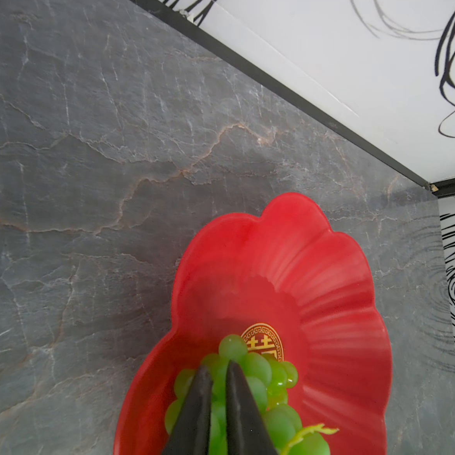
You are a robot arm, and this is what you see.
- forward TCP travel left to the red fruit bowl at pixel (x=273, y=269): 13 cm
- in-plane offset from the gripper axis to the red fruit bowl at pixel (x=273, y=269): 5 cm right, then 5 cm down
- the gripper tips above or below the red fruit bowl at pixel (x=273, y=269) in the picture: below
